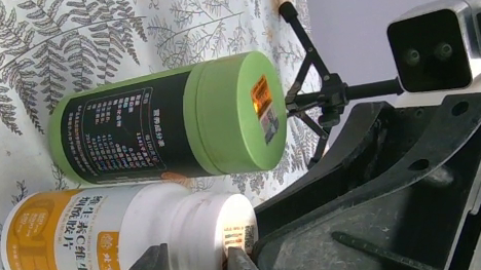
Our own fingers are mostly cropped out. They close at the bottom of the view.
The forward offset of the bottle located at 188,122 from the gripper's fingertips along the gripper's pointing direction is 5.4 centimetres.
